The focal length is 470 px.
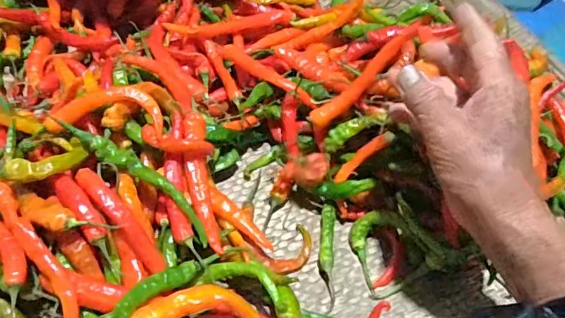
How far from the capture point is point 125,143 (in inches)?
14.42

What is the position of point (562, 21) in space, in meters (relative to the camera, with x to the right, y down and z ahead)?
(0.879, -0.436, 1.529)

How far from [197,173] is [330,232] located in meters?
0.121

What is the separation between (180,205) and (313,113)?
0.139 metres

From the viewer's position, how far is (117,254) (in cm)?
32.8

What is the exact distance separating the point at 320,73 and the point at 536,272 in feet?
0.790

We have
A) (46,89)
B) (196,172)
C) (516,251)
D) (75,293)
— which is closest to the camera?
(516,251)

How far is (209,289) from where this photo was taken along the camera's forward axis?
1.014 ft

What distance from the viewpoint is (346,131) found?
406 mm

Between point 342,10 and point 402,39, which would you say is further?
point 342,10

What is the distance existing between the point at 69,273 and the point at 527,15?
1.571 m

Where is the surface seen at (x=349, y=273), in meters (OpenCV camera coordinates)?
(0.054, 0.092, 0.388)

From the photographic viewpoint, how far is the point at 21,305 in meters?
0.312

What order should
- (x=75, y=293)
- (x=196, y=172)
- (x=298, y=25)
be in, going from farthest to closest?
(x=298, y=25) > (x=196, y=172) > (x=75, y=293)

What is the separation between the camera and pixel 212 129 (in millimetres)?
398

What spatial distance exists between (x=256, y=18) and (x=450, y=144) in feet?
0.976

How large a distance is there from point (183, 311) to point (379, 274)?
17.0cm

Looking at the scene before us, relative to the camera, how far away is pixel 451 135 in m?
0.274

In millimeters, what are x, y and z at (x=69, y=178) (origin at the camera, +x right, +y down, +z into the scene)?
(-149, 14, 324)

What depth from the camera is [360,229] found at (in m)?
0.399

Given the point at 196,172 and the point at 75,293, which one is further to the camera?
the point at 196,172

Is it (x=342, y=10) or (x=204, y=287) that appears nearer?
(x=204, y=287)

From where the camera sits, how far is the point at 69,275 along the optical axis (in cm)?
29.6
